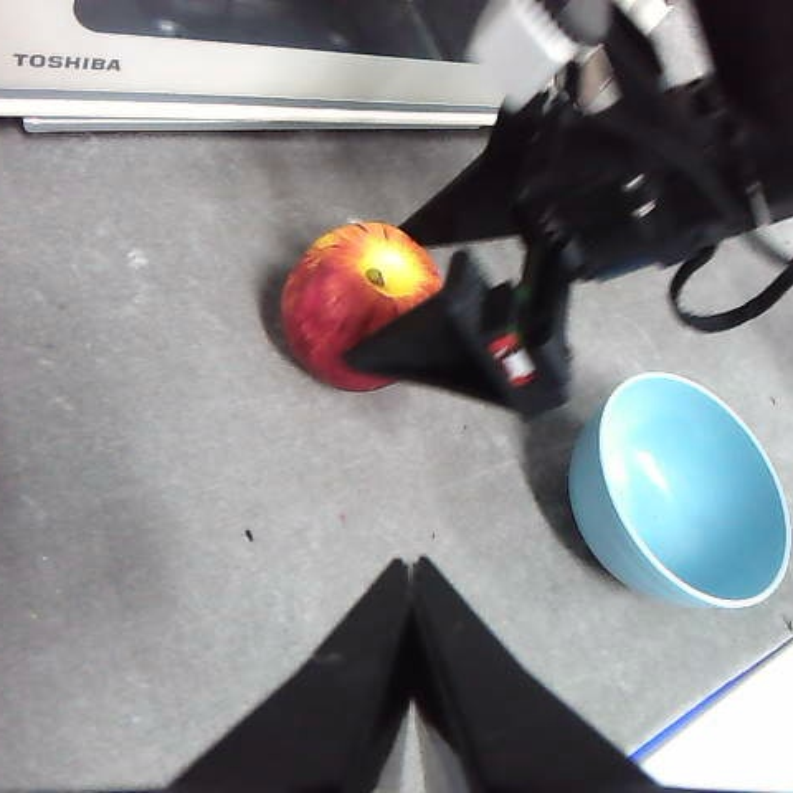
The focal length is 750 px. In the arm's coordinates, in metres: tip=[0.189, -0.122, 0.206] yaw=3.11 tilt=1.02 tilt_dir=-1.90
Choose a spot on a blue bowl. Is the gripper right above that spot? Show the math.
Blue bowl: at (676, 499)
Going straight down, the gripper lands at: (188, 755)
Offset right in the picture ≈ 0.248 m
Offset up in the picture ≈ 0.145 m
Picture right, in the arm's axes = (cos(yaw), sin(yaw)) = (cos(3.11), sin(3.11)) = (-1.000, 0.032)
Picture up, in the arm's axes = (-sin(yaw), cos(yaw)) = (-0.032, -1.000)
Move = offset right × picture right + offset up × picture up = 0.248 × (-1.000, 0.032) + 0.145 × (-0.032, -1.000) = (-0.253, -0.137) m
Goal = tip + move = (0.189, -0.122) + (-0.253, -0.137) = (-0.064, -0.259) m
Length of the move = √((-0.253)² + (-0.137)²) = 0.288 m
Lined up (within 0.02 m)? 0.288 ≥ 0.02, so no
